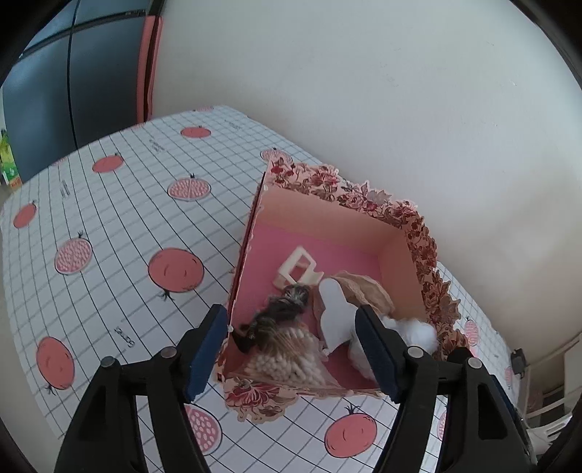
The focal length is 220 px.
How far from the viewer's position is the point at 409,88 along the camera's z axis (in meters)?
0.326

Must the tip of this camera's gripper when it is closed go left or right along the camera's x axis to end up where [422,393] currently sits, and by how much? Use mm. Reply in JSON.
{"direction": "right", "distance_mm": 39}

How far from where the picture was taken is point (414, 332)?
0.582 feet

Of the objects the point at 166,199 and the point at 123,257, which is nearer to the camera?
the point at 123,257

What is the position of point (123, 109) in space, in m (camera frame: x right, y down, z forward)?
(-0.958, -0.806, 0.825)

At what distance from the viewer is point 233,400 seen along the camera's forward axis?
108mm

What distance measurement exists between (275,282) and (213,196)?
0.171 meters

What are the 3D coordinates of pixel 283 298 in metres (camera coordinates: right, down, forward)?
(-0.005, 0.048, 0.213)

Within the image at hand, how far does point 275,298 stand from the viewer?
0.698 ft

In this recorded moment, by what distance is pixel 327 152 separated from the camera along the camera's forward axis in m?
0.516

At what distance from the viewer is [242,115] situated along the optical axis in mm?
538

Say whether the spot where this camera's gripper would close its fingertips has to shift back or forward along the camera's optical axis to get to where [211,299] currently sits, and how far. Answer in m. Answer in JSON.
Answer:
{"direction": "forward", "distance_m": 0.106}

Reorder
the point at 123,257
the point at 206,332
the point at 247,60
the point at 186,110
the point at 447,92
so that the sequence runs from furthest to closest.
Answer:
the point at 186,110 → the point at 247,60 → the point at 447,92 → the point at 123,257 → the point at 206,332

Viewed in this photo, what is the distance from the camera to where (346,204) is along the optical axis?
0.944ft

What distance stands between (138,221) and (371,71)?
53.3cm

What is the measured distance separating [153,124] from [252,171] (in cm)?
30.9

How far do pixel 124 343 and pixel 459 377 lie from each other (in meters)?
0.269

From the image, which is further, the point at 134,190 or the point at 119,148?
the point at 119,148

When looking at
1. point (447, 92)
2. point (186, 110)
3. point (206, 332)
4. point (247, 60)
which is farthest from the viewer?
point (186, 110)

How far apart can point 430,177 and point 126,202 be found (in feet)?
1.891

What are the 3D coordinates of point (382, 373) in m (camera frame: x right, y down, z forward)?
(0.034, 0.045, 0.066)

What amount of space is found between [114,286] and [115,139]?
0.375 meters

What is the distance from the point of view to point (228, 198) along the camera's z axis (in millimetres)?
334

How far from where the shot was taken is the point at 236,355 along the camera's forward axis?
183 mm

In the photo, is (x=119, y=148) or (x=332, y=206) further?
(x=119, y=148)

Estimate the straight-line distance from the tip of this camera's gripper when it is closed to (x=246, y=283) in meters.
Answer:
0.137

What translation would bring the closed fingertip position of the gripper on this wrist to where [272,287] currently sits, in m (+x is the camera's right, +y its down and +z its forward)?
(-0.020, 0.011, 0.135)
